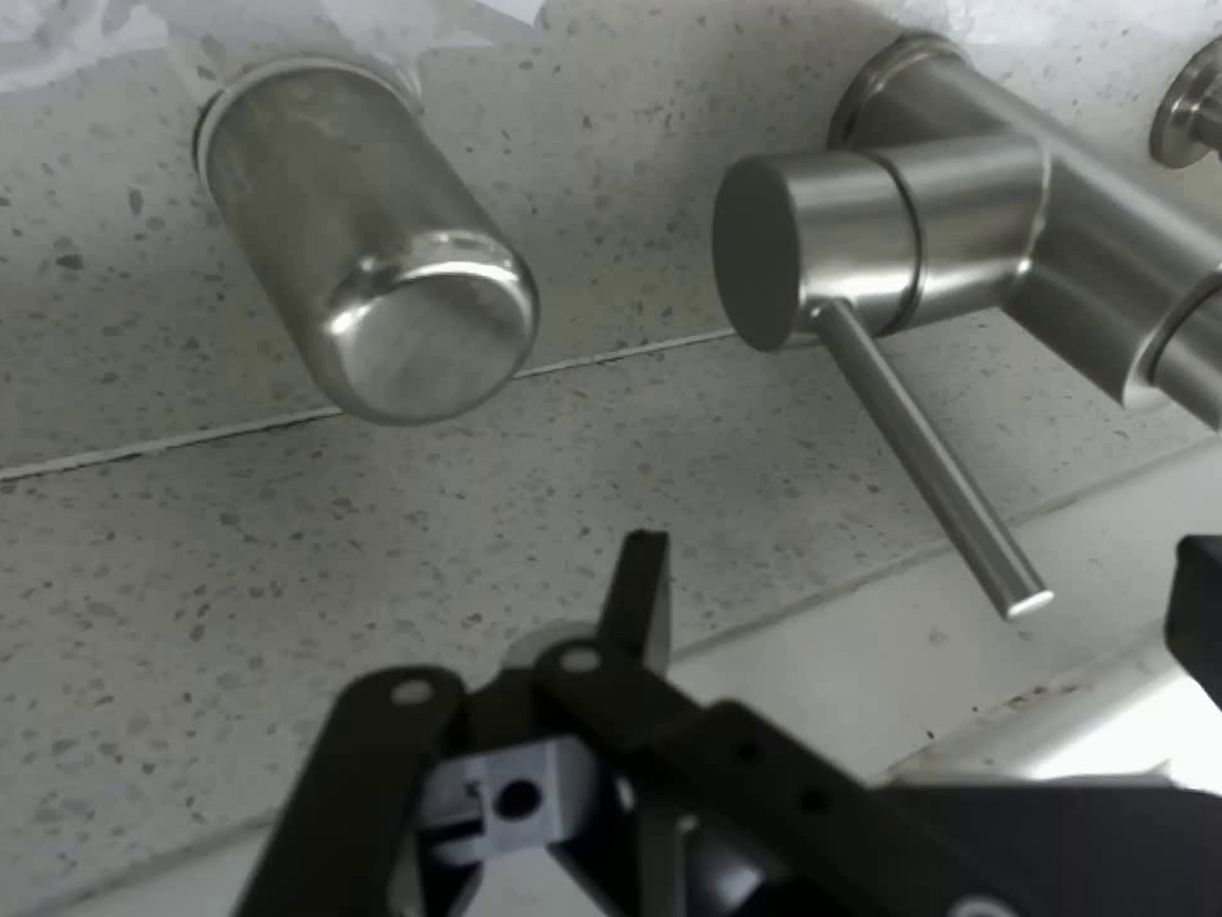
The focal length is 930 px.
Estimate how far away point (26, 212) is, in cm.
17.4
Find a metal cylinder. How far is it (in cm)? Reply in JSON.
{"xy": [393, 275], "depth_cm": 15.2}
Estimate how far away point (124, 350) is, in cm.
20.0
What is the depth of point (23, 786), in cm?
15.7
